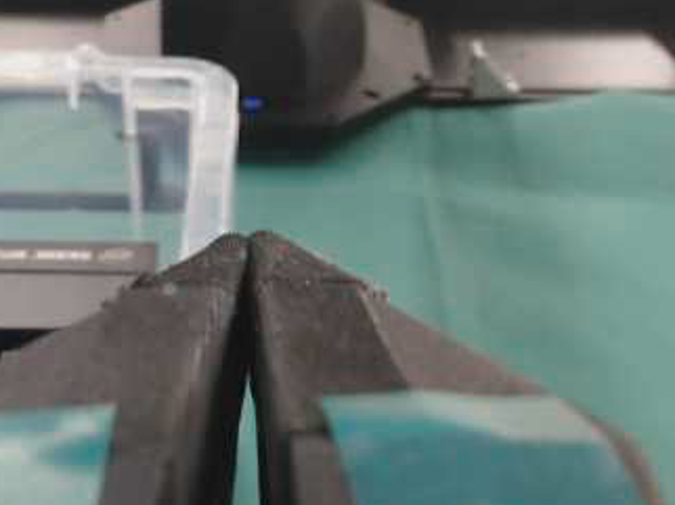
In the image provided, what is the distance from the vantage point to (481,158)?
2.549 ft

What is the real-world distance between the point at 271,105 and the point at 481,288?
0.183 metres

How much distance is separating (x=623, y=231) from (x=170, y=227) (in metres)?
0.290

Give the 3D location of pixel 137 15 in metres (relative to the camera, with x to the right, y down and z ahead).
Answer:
(-0.128, -0.152, 0.847)

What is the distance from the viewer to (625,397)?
1.980 ft

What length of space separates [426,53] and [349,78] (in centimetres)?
7.2

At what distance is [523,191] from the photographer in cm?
75.3

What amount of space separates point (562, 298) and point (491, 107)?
0.602ft

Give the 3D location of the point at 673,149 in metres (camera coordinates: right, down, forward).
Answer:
(0.192, -0.059, 0.780)

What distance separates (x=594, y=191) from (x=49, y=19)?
38.3 cm

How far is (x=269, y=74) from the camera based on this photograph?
2.518ft

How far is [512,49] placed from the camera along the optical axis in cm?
88.5

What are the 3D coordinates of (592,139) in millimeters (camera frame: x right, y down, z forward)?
(146, -65, 782)

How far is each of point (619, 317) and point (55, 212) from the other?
0.282 meters

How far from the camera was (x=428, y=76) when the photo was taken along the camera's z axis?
820 millimetres

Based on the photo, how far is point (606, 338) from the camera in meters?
0.640

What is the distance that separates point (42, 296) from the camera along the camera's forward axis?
0.443 m

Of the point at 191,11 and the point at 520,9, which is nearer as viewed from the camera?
the point at 191,11

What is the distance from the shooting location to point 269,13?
0.746m

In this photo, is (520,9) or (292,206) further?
(520,9)
